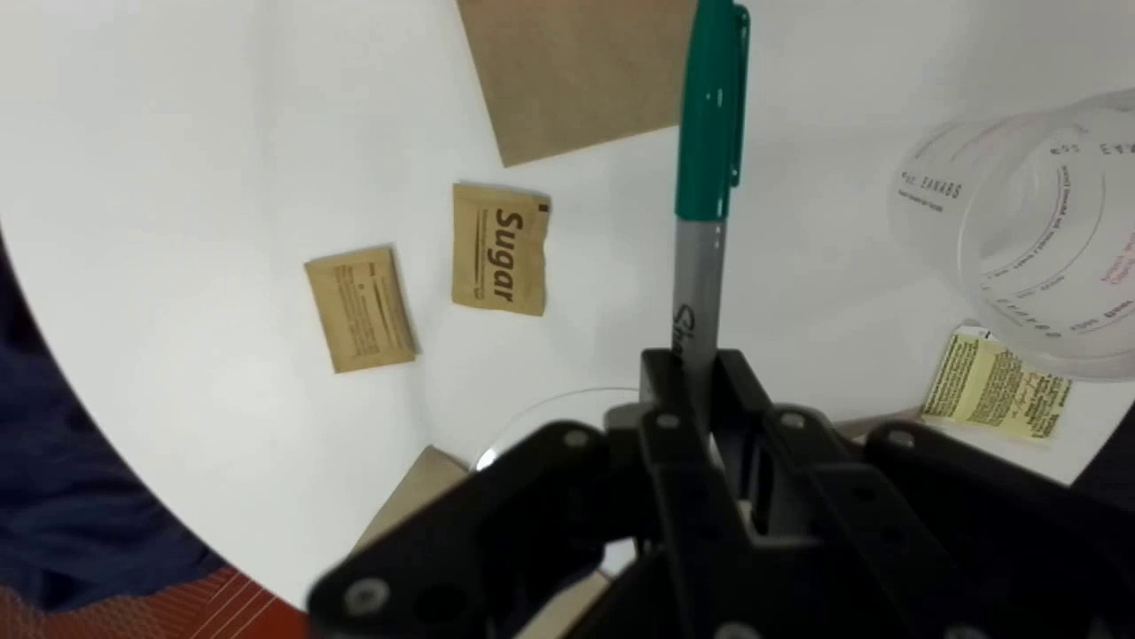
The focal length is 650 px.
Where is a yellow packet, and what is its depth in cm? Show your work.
Pixel: (993, 382)
Opposite edges: (939, 368), (1059, 416)
Apparent size = sqrt((1059 - 939)^2 + (416 - 368)^2) = 129 px
Physical size: about 6.6 cm
Depth = focal length * physical size / apparent size = 650 * 6.6 / 129 = 33.3 cm
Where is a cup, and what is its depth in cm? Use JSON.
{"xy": [1055, 240], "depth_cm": 28.5}
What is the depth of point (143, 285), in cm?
34.9
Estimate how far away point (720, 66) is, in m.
0.14
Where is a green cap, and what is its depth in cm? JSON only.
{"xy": [708, 133], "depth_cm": 14.6}
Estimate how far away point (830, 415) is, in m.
0.34
